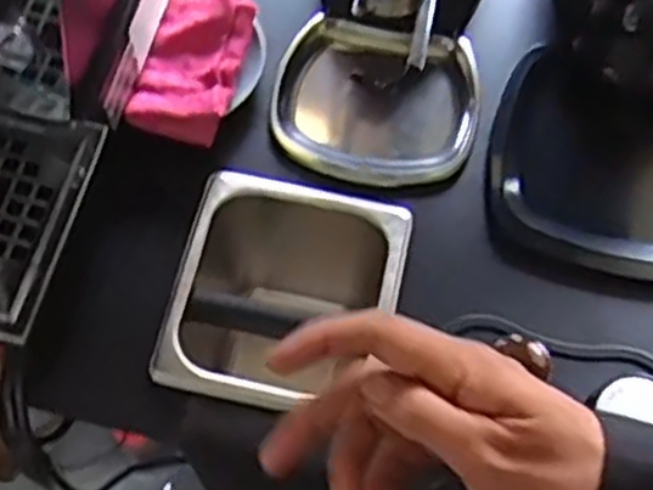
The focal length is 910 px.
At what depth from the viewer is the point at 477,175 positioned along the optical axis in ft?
2.32

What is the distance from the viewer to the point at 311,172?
0.71 m

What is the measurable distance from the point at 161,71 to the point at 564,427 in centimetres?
47.0

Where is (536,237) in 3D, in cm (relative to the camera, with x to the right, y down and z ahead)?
(15.7, -0.5, 69.2)

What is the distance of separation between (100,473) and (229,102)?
595 millimetres

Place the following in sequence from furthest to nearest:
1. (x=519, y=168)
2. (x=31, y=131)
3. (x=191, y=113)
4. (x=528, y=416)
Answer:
(x=519, y=168) > (x=191, y=113) > (x=31, y=131) > (x=528, y=416)

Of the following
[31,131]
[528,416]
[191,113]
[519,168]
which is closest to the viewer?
[528,416]

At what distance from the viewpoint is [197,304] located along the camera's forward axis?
665mm

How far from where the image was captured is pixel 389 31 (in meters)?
0.74

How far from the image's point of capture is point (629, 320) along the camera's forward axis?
683 mm

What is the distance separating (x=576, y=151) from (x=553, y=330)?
0.17 meters

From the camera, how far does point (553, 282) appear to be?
2.257ft

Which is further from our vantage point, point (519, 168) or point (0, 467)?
point (519, 168)

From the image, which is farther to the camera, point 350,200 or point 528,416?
point 350,200

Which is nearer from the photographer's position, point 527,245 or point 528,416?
point 528,416

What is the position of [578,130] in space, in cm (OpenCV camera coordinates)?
(20.4, -9.2, 75.8)

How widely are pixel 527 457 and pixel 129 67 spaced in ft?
1.50

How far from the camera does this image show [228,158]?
0.71 metres

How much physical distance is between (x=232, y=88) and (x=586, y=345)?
330 millimetres

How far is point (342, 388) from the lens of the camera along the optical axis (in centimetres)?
39.4

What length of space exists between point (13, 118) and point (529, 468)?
432 mm

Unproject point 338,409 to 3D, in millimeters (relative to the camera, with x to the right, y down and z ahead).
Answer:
(5, 71, 392)

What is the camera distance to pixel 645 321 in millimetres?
685
